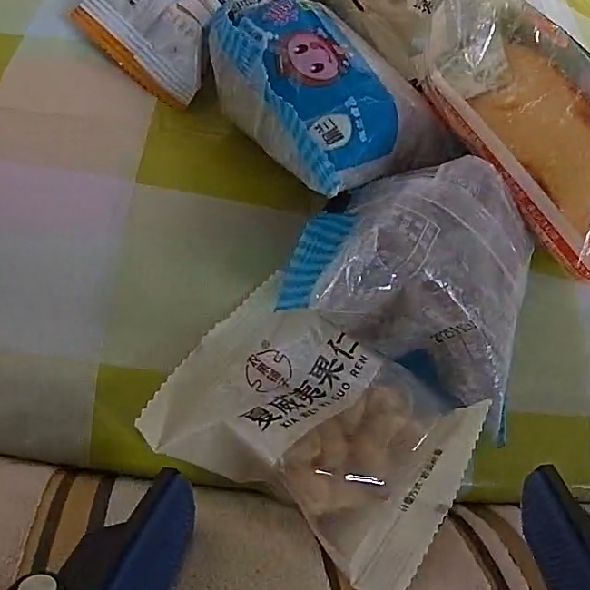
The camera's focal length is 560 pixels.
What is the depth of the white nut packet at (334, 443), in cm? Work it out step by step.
Physical size ~ 7.9 cm
Edges: (190, 357), (447, 510)
Size in the image = sqrt((447 - 190)**2 + (510 - 357)**2) = 299 px
Depth = focal length * physical size / size in the image = 560 * 7.9 / 299 = 14.8 cm
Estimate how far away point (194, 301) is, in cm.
15.2
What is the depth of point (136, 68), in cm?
16.0
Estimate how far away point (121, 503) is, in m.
0.121
